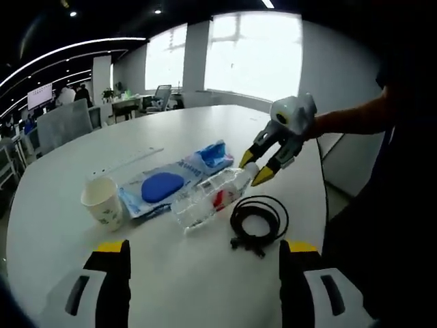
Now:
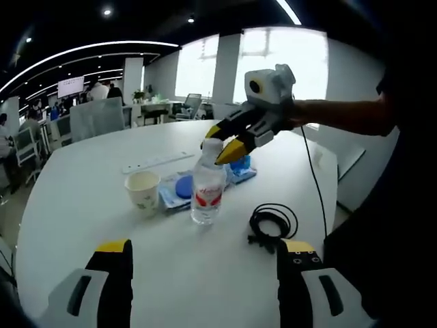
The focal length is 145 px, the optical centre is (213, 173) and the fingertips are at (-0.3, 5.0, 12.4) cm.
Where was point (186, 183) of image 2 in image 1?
[154, 184]
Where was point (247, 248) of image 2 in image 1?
[230, 253]
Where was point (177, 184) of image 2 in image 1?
[143, 186]
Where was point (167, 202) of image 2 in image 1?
[132, 211]
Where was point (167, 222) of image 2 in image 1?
[135, 234]
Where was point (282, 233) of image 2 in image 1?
[271, 230]
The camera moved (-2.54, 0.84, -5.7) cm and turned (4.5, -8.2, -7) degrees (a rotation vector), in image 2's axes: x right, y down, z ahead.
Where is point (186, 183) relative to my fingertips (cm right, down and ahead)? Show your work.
Same point in image 1: (154, 184)
Lens distortion: too large to triangulate
Depth by eye ≈ 38.3 cm
Right of the camera ≈ -7.2 cm
Down from the camera ≈ 2.8 cm
From the fingertips = (right, down, depth) - fingertips = (-7.2, 2.8, 38.3) - (-0.3, 5.0, 12.4) = (-6.9, -2.2, 25.9) cm
Between the fingers? no
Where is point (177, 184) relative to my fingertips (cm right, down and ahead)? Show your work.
Same point in image 1: (143, 186)
Lens distortion: too large to triangulate
Depth by eye ≈ 37.4 cm
Right of the camera ≈ -9.6 cm
Down from the camera ≈ 2.9 cm
From the fingertips = (right, down, depth) - fingertips = (-9.6, 2.9, 37.4) - (-0.3, 5.0, 12.4) = (-9.3, -2.1, 25.0) cm
Between the fingers? no
